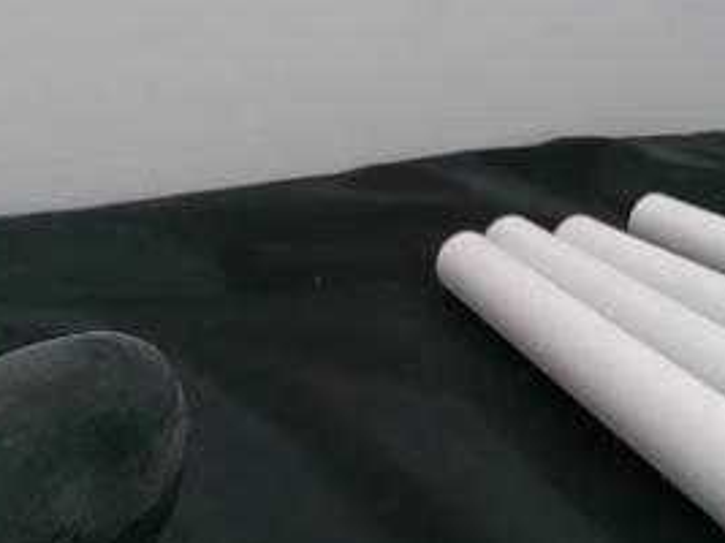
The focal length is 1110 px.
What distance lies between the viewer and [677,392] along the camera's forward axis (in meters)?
0.335

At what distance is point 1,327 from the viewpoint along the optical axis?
0.395 metres

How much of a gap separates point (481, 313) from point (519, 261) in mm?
28

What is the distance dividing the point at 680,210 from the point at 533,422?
0.161 metres

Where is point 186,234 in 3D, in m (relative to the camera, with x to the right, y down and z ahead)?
(-0.072, -0.014, 0.458)

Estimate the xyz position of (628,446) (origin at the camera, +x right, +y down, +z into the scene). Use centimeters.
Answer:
(8.7, 5.7, 35.4)

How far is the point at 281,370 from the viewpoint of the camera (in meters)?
0.386

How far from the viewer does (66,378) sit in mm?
84

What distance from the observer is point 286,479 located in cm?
33.2

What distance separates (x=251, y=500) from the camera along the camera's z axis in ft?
1.056

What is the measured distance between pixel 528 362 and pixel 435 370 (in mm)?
36

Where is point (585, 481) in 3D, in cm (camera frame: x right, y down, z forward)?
(6.9, 6.5, 33.6)

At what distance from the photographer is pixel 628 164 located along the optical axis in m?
0.558

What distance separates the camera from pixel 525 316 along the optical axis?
39.4cm

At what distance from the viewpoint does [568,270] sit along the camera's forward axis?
1.396 feet
